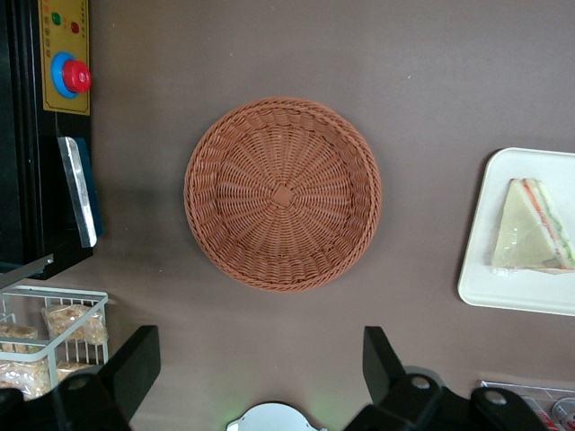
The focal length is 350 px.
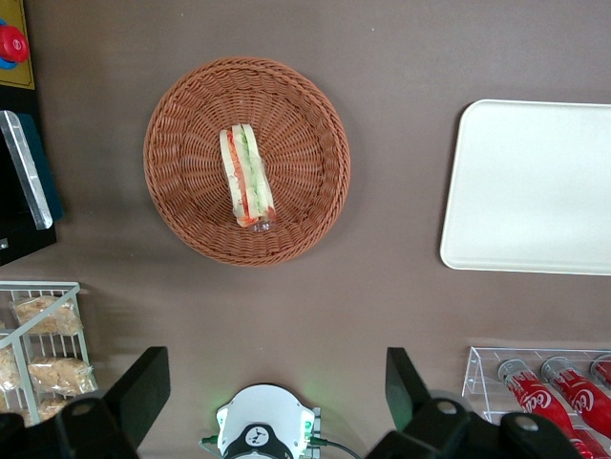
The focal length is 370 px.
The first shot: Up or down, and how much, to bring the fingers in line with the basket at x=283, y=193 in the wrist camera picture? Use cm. up by 2.8 cm
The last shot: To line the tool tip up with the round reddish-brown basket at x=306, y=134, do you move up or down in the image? up
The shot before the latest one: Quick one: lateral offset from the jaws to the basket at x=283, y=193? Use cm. right by 0.4 cm
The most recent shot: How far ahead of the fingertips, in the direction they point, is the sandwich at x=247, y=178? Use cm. 34.3 cm
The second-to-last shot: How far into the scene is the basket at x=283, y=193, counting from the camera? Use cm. 56.0 cm
